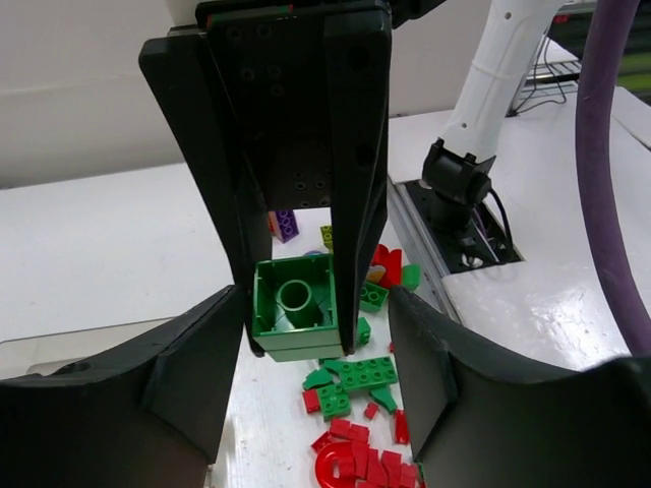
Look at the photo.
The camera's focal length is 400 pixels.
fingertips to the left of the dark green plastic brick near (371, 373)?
Yes.
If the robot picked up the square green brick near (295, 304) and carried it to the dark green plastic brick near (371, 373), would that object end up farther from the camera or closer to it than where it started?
Farther.
